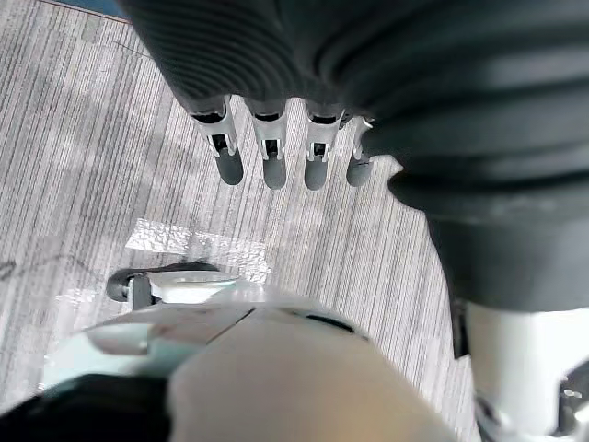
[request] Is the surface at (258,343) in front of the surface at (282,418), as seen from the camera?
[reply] no
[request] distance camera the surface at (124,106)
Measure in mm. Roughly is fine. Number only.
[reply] 484
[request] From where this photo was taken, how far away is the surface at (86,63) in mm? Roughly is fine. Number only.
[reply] 467
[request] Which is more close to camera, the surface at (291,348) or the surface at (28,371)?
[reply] surface at (291,348)
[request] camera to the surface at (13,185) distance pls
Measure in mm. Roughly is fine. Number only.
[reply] 444
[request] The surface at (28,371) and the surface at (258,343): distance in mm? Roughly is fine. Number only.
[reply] 566
